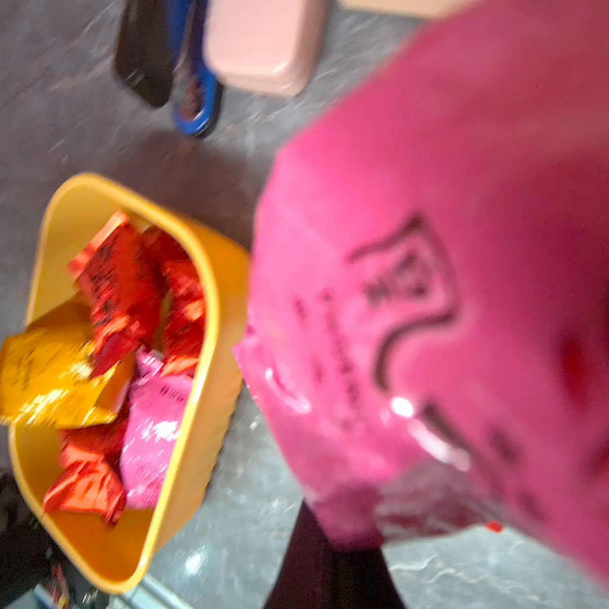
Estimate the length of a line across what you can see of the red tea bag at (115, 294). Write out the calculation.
Physical size ~ 7.4 cm
Endpoints: (101, 230), (129, 352)
Size in pixels = sqrt((129 - 101)**2 + (352 - 230)**2) = 125 px
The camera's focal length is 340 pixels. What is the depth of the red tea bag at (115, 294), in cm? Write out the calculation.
Depth = focal length * physical size / size in pixels = 340 * 7.4 / 125 = 20.1 cm
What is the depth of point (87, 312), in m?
0.272
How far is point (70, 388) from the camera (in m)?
0.225
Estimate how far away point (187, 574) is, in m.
0.295
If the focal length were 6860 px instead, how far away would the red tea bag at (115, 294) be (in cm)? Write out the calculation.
Depth = focal length * physical size / size in pixels = 6860 * 7.4 / 125 = 406.1 cm
